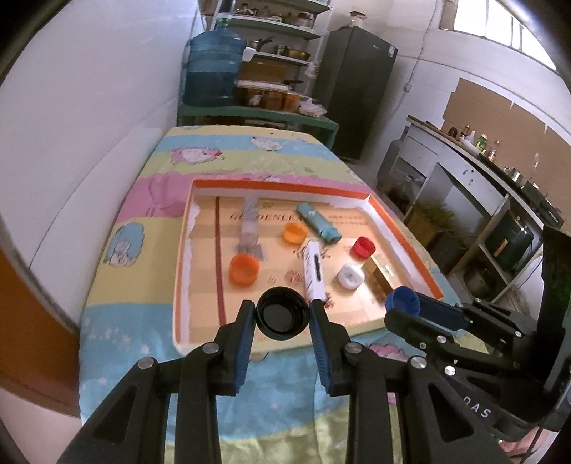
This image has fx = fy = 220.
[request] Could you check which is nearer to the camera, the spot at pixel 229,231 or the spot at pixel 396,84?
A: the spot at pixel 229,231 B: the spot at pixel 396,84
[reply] A: the spot at pixel 229,231
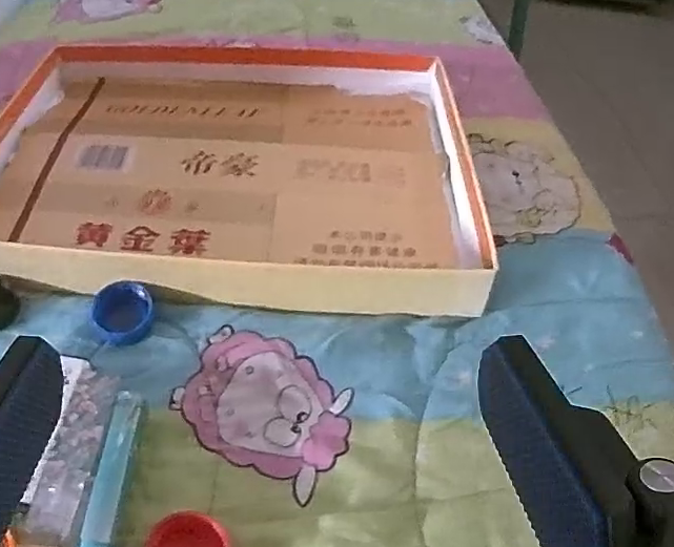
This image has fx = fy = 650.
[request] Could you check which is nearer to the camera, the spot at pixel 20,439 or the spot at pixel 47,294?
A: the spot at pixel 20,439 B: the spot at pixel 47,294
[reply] A: the spot at pixel 20,439
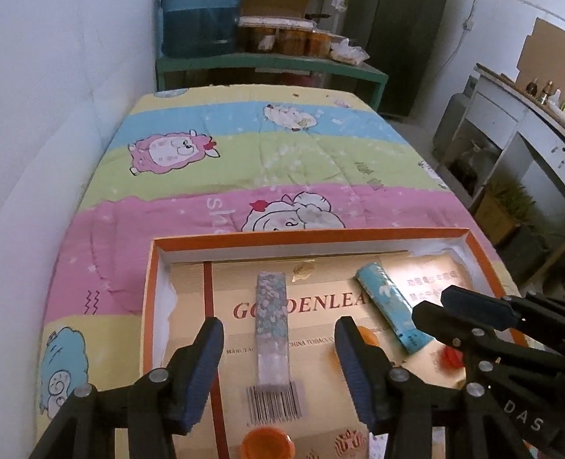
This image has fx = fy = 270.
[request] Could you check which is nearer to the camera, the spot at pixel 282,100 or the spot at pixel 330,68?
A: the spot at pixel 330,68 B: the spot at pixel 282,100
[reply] B: the spot at pixel 282,100
